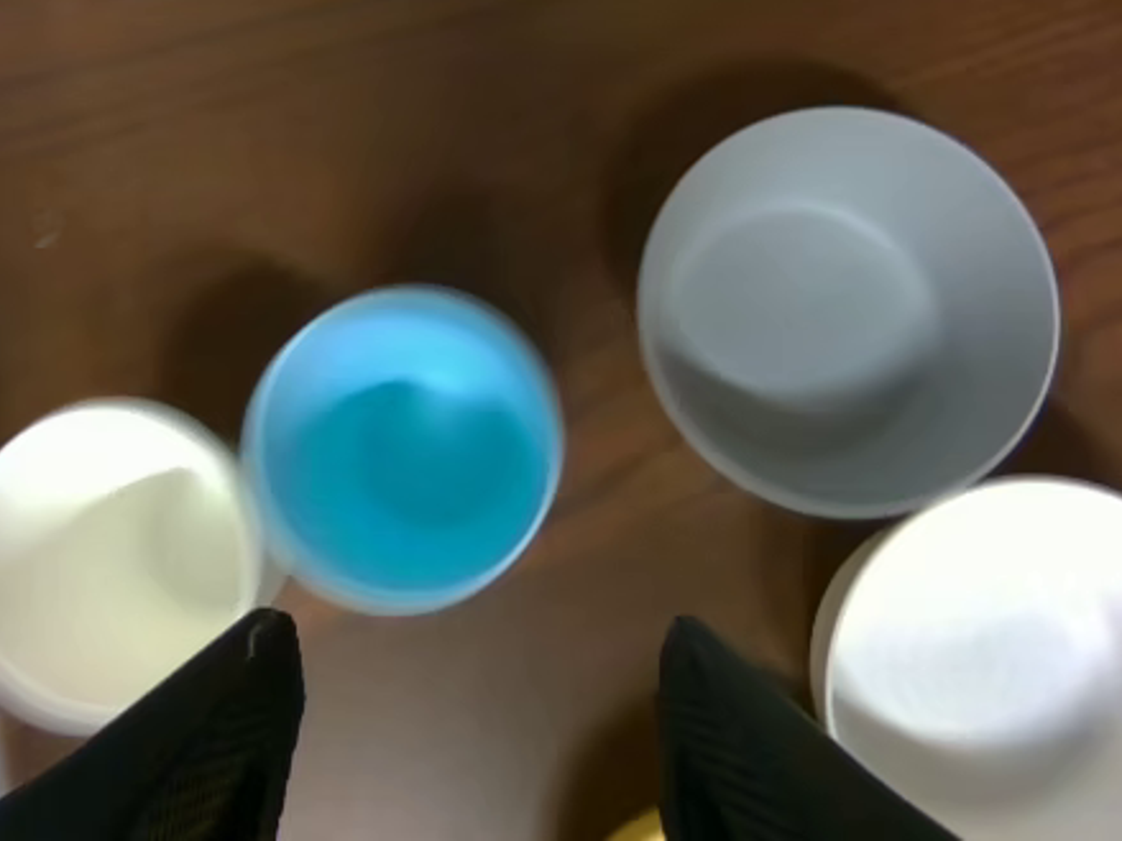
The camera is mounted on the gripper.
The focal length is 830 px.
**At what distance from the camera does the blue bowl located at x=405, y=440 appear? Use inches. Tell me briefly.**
The estimated depth of the blue bowl located at x=405, y=440 from the camera is 11.1 inches.

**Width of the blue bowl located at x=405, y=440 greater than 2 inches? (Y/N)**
Y

